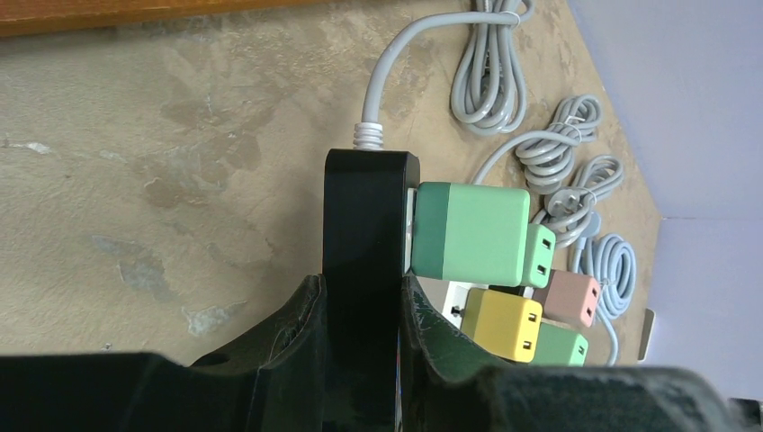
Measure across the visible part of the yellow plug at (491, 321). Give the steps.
Physical size ≈ 5.0 cm
Edges: (462, 315), (537, 333)
Apparent size = √((537 − 462)² + (333 − 315)²) = 77 px
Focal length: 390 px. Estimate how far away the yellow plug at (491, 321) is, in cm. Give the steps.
Depth = focal length × physical size ÷ apparent size = 390 × 5.0 ÷ 77 = 25.3 cm
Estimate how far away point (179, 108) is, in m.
0.172
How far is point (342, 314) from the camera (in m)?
0.137
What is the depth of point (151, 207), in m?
0.166
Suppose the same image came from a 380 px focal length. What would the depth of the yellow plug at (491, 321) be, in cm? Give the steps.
Depth = focal length × physical size ÷ apparent size = 380 × 5.0 ÷ 77 = 24.7 cm
